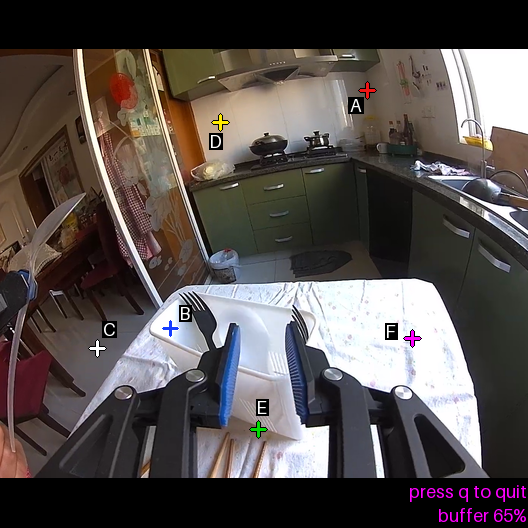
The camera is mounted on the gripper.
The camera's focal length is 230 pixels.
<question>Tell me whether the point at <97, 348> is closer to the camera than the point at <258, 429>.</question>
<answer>no</answer>
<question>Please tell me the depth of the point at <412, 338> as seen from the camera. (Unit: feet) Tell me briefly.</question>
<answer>The point at <412, 338> sits about 0.9 feet away.</answer>
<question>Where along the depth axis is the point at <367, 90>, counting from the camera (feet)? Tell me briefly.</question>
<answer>It's about 5.4 feet away.</answer>
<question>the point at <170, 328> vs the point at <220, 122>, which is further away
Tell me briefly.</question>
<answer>The point at <220, 122> is the farther one.</answer>
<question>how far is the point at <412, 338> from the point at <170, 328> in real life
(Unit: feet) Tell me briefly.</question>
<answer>Roughly 1.1 feet in a straight line.</answer>
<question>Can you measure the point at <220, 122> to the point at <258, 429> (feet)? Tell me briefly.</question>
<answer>Close to 7.7 feet.</answer>
